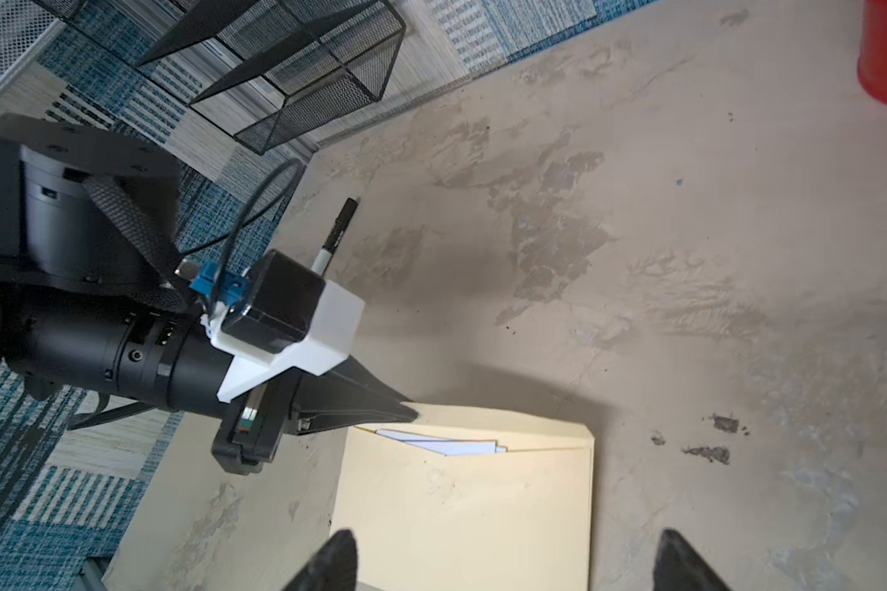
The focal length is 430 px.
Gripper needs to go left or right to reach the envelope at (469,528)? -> For the envelope at (469,528), it's left.
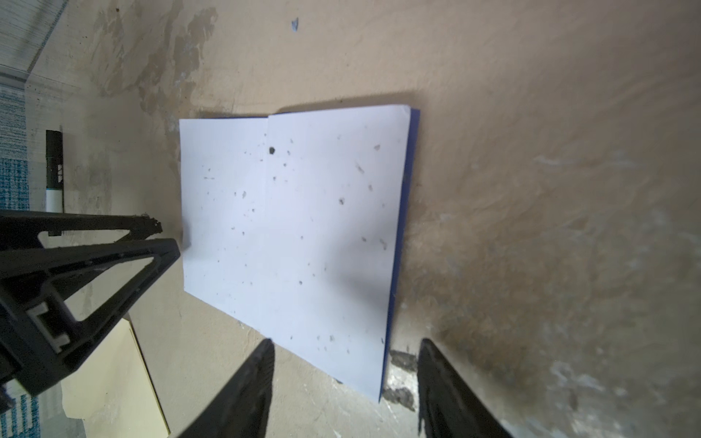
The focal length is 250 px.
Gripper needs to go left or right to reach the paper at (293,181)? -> For the paper at (293,181), it's left.
